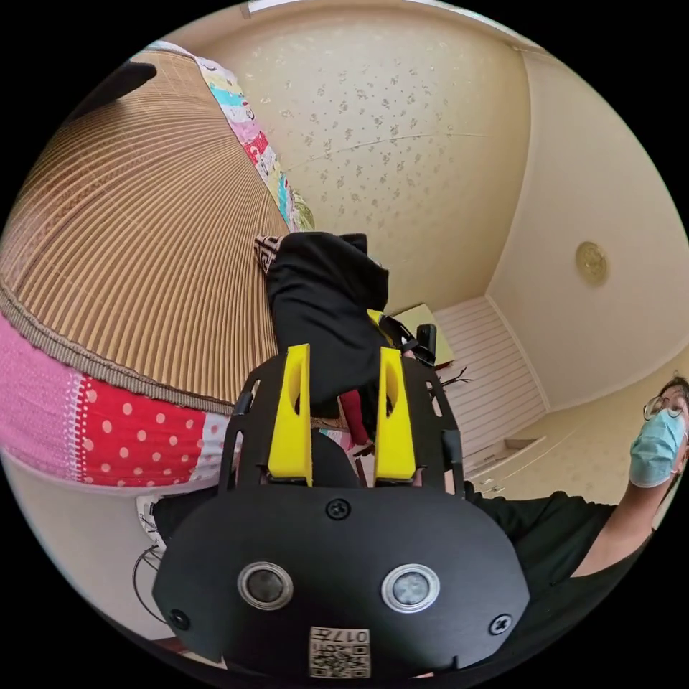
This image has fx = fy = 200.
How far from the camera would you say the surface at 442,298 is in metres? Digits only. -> 2.87
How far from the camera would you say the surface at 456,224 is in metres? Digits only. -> 1.78
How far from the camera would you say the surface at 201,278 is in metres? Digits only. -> 0.21
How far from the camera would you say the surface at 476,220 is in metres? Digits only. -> 1.76
